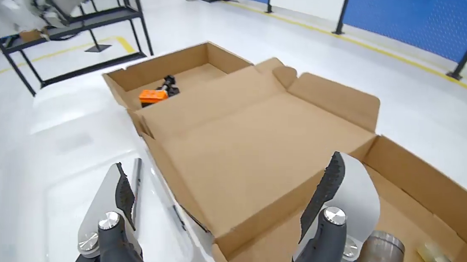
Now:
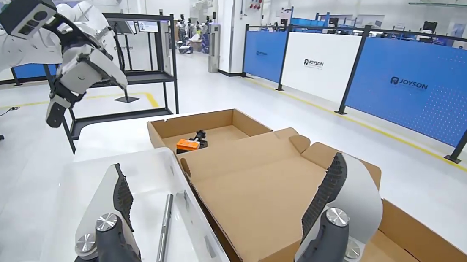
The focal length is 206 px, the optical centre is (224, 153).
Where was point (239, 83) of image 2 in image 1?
[223, 10]
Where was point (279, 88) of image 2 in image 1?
[269, 10]
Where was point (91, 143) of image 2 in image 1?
[49, 108]
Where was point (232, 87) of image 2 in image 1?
[215, 15]
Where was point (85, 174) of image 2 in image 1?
[28, 151]
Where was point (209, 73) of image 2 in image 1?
[187, 2]
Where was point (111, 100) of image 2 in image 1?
[81, 52]
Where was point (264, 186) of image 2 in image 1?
[242, 136]
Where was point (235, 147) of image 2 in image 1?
[207, 92]
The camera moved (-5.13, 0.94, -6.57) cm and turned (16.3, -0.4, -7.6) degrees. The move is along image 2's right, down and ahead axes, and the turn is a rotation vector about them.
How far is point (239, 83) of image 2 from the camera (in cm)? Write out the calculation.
Match in image 1: (223, 10)
Lens distortion: too large to triangulate
Depth ≈ 438.4 cm
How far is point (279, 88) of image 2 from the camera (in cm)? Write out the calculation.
Match in image 1: (269, 10)
Lens distortion: too large to triangulate
Depth ≈ 407.2 cm
